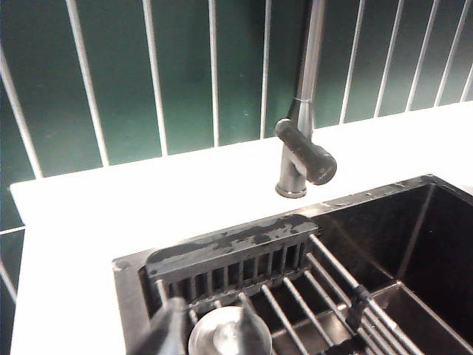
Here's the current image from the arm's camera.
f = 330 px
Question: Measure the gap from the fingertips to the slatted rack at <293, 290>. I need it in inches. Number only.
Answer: 13.9

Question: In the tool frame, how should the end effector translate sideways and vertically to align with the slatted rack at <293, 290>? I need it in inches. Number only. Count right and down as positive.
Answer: [2.8, 9.8]

